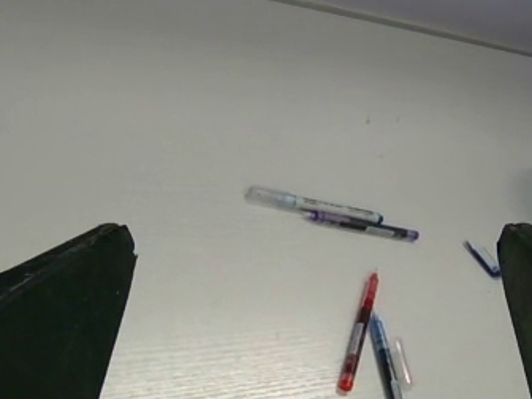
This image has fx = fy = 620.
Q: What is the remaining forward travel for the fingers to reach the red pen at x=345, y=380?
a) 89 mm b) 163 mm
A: a
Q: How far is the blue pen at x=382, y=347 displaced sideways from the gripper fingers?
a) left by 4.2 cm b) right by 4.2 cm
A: b
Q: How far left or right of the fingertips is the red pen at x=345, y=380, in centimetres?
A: Right by 1.2 cm
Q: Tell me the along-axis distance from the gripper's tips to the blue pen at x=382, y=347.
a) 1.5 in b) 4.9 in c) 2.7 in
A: b
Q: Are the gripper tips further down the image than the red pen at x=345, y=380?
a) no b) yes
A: a
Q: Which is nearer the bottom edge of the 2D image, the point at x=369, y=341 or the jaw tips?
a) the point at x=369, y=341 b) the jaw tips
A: a
